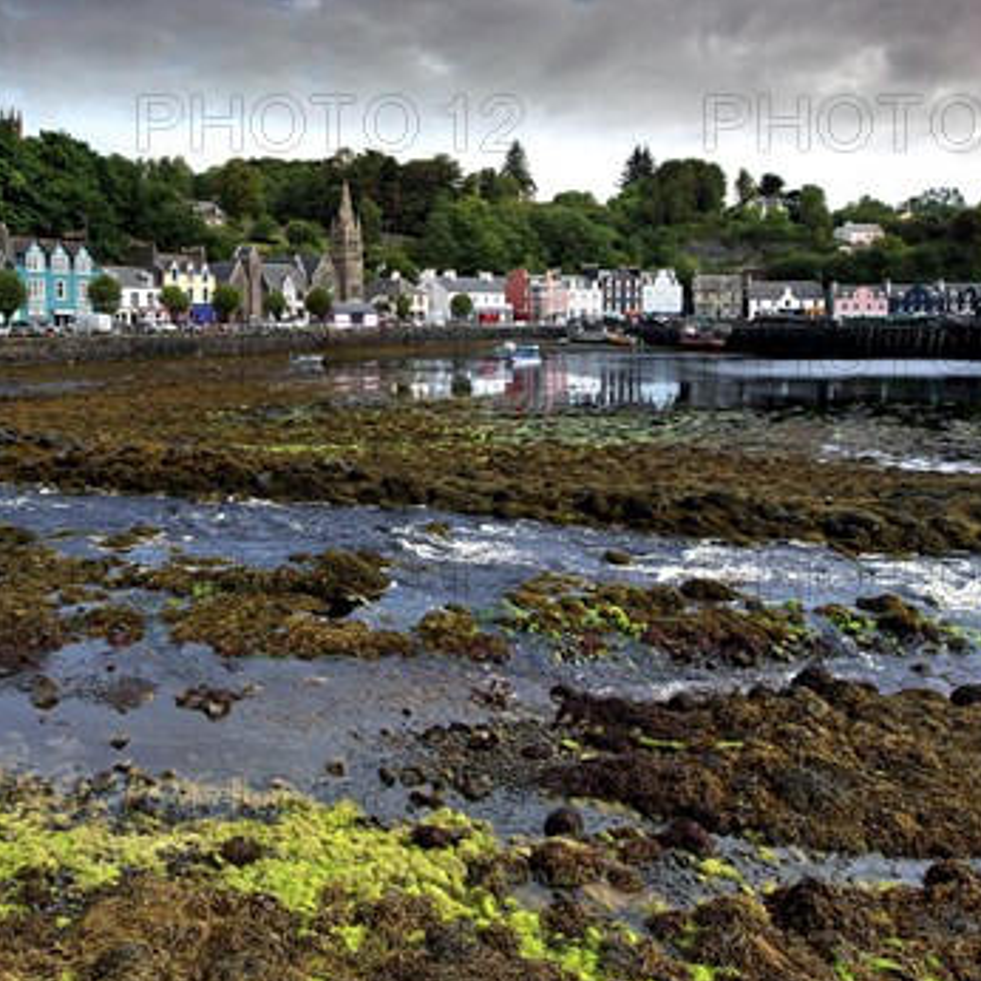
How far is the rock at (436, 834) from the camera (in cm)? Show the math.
Edge pixels: (409, 837), (457, 837)
Real span ≈ 34.4 cm
Span in pixels = 457 - 409 = 48 px
Focal length ≈ 950 px
Distance = focal length * real span / span in pixels = 950 * 34.4 / 48 = 680.8 cm
